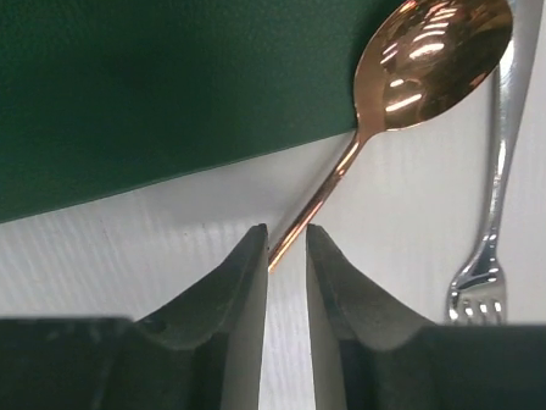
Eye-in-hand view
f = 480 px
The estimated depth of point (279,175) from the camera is 16.5 centimeters.
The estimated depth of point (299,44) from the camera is 14.7 centimeters.
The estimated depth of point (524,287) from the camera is 20.4 centimeters.
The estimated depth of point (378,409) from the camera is 4.7 centimeters.
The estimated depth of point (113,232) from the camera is 16.3 centimeters.
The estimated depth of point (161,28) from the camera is 13.9 centimeters.
